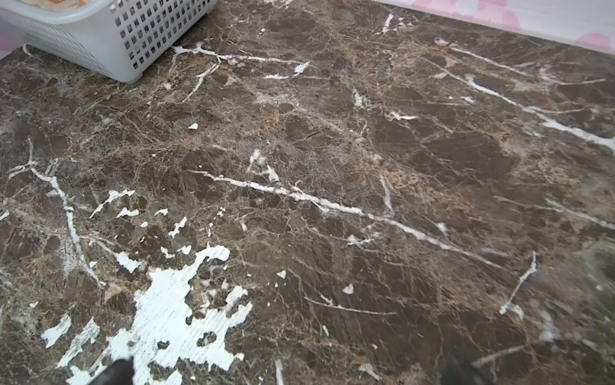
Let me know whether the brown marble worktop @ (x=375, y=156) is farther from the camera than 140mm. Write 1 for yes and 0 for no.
1
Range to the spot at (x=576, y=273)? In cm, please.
23.6cm
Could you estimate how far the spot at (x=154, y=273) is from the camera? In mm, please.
254mm
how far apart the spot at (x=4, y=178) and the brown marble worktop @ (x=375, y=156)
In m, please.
0.393m
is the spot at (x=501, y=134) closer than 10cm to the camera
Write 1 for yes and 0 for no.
0
